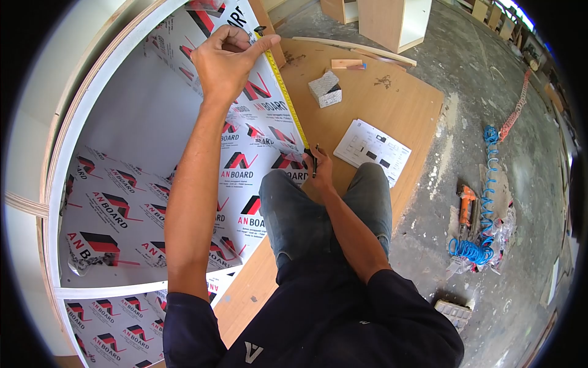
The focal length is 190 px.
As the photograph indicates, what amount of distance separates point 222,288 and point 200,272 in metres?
0.612

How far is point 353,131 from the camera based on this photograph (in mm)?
813

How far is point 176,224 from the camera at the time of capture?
0.725ft

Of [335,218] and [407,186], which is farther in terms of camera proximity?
[407,186]

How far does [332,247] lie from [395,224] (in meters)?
0.383

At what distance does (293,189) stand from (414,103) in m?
0.808

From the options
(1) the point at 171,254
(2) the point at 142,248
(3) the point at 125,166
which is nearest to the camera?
(1) the point at 171,254

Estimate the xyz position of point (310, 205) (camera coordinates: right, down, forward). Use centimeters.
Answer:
(4.5, 3.2, 55.8)

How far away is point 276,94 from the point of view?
13.78 inches

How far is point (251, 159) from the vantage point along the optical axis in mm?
823

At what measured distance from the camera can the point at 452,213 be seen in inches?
26.66

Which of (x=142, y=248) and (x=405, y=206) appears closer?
(x=142, y=248)

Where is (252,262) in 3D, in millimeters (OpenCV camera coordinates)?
(-195, 308, 812)

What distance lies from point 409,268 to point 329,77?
956 millimetres

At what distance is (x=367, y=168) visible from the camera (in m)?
0.616

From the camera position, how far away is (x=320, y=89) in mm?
787

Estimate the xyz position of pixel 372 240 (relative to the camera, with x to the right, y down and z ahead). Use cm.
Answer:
(16.9, 10.0, 38.5)

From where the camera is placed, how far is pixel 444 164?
0.734 m

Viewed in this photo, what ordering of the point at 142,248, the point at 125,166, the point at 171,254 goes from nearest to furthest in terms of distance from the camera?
the point at 171,254 → the point at 142,248 → the point at 125,166

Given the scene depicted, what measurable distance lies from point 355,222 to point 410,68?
116.7cm

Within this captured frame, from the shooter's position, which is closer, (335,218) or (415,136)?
(335,218)

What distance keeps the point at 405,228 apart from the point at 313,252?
19.86 inches

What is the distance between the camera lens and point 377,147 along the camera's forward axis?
77.1 cm
